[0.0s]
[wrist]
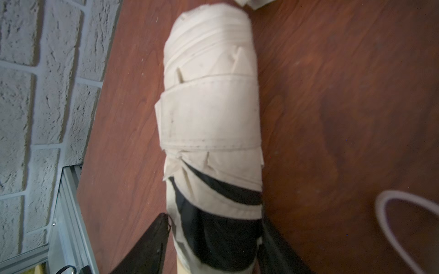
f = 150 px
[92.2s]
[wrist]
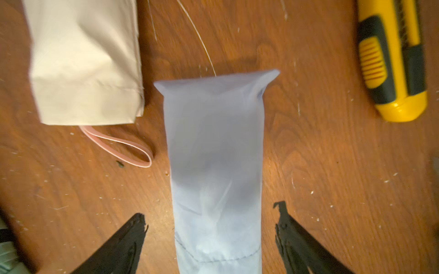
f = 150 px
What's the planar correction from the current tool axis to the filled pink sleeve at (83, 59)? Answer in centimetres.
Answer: 8.6 to the left, then 8.4 up
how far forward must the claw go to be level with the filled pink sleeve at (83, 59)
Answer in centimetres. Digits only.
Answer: 4.7
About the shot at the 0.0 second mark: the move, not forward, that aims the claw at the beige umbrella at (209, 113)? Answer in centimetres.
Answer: 0.3 to the left, then 6.5 up
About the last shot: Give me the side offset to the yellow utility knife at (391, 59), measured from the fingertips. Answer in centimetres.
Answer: 12.6 to the right
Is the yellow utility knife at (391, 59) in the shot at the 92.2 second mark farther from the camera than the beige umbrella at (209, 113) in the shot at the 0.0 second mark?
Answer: Yes
